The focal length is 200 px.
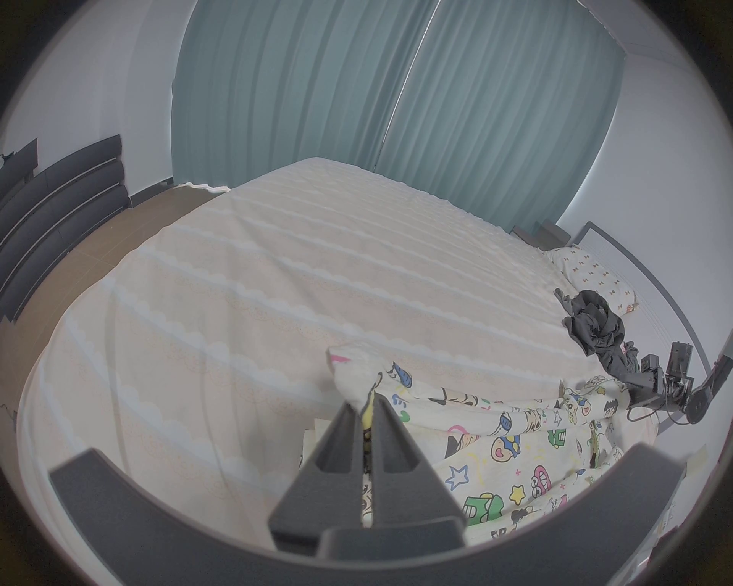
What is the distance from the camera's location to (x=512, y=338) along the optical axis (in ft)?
0.97

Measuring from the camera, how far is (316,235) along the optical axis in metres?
0.34

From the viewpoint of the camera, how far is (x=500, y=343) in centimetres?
27.7

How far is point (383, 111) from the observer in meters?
0.94

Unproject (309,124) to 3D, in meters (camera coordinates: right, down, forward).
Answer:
(-0.354, -1.085, 1.003)

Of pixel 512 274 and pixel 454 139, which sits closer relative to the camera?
pixel 512 274

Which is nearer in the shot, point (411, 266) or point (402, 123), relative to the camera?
point (411, 266)

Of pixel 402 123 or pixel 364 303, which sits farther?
pixel 402 123

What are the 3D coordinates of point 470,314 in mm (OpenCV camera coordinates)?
(176, 37, 307)

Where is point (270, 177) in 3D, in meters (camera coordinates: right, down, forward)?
(-0.295, -0.364, 0.531)

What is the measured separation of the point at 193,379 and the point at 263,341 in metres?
0.07

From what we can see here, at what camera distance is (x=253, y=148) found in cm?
111.1

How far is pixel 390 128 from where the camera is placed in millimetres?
1000

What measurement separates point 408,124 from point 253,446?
1480 mm

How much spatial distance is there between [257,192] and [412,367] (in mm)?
504

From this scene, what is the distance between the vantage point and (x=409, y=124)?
97.1 centimetres

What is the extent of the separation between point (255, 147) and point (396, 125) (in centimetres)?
98.1

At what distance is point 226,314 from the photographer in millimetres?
180

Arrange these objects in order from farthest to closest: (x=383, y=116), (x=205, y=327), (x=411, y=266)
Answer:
(x=383, y=116) → (x=411, y=266) → (x=205, y=327)

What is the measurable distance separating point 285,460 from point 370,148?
56.82 inches

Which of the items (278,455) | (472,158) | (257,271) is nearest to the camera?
(278,455)

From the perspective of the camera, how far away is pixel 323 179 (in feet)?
2.06

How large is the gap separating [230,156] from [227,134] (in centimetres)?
17.1
